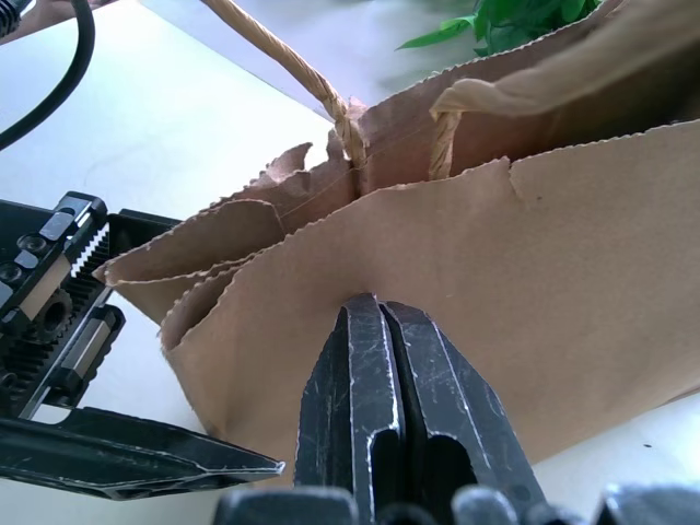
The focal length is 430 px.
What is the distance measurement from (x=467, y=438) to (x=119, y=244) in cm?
12.8

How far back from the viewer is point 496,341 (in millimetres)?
119

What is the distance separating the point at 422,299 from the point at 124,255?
0.070 meters

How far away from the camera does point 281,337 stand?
0.103 meters

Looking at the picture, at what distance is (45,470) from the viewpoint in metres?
0.101

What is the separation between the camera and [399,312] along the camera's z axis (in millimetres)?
83

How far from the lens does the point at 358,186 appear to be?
9.7cm

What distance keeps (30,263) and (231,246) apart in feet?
0.200

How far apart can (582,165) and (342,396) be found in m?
0.069

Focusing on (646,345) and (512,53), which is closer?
(512,53)

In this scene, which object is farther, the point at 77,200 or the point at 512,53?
the point at 77,200

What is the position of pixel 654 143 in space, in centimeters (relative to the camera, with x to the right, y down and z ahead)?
(6.4, -2.5, 8.8)

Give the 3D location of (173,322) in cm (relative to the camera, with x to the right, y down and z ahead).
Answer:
(-3.8, 1.3, 9.4)

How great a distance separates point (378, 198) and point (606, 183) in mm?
50

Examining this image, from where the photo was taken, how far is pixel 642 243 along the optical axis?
105 millimetres

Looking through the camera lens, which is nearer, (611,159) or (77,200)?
(611,159)

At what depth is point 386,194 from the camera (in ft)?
0.293

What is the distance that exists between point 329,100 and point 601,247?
0.242 ft

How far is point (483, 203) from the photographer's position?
92 millimetres

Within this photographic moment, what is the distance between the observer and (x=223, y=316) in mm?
96

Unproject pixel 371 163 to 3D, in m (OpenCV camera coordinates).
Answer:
(0.006, -0.022, 0.094)
